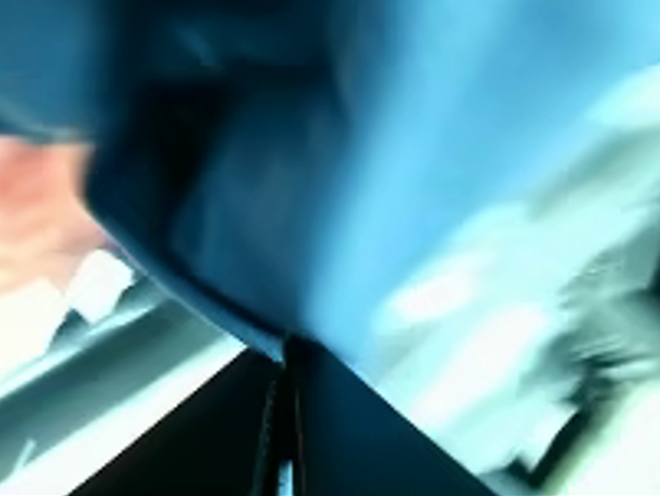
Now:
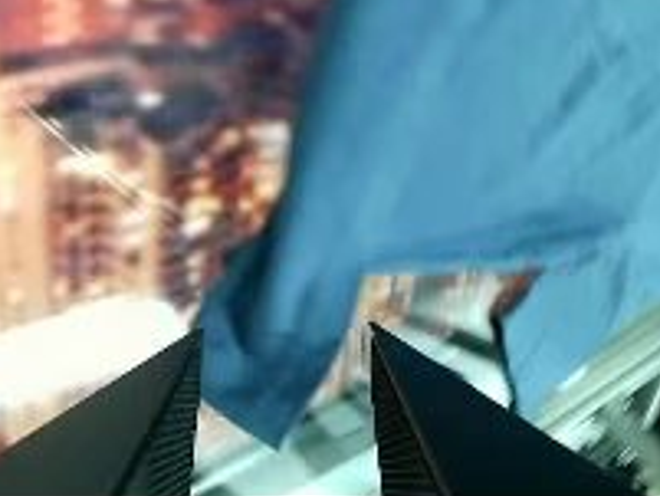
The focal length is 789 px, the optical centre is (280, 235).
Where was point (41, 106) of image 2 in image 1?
out of view
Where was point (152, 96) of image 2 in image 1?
out of view
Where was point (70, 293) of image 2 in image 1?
out of view
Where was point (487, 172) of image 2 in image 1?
out of view
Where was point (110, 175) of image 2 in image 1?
out of view
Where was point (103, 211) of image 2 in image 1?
out of view
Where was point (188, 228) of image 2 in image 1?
out of view
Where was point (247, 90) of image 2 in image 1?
out of view
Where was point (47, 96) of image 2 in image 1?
out of view
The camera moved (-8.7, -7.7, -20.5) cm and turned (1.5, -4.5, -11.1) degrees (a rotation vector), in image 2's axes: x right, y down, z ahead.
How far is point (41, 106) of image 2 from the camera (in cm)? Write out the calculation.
Same point in image 1: out of view, so can't triangulate
Depth by eye ≈ 22.5 cm
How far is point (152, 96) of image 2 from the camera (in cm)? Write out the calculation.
Same point in image 1: out of view, so can't triangulate
Depth by eye ≈ 24.6 cm
